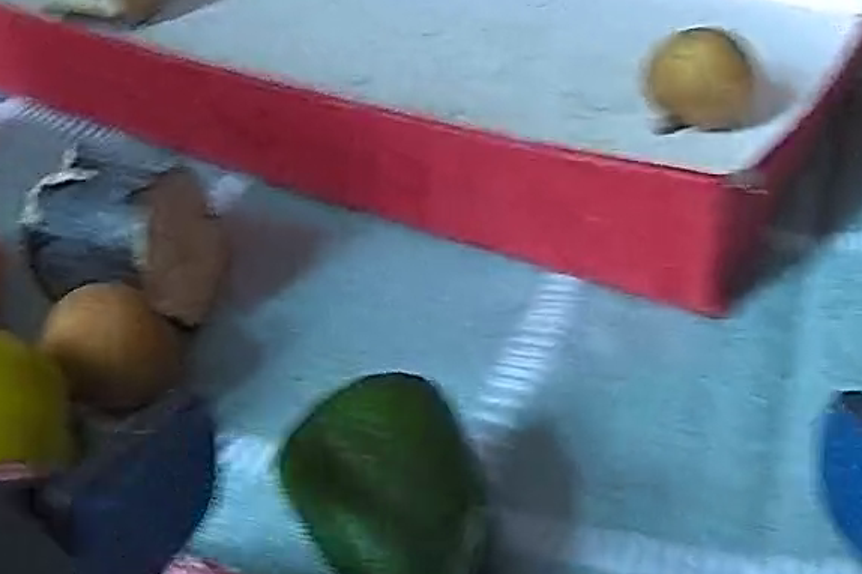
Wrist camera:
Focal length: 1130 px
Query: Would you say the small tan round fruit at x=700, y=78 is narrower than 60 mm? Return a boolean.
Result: true
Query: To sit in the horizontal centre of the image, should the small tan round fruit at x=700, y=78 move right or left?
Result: left
